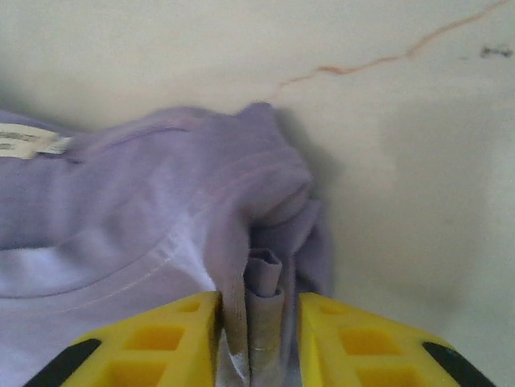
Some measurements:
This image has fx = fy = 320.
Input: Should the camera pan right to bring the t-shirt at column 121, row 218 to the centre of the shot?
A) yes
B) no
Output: B
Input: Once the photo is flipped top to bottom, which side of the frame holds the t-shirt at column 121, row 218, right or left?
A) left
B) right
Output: A
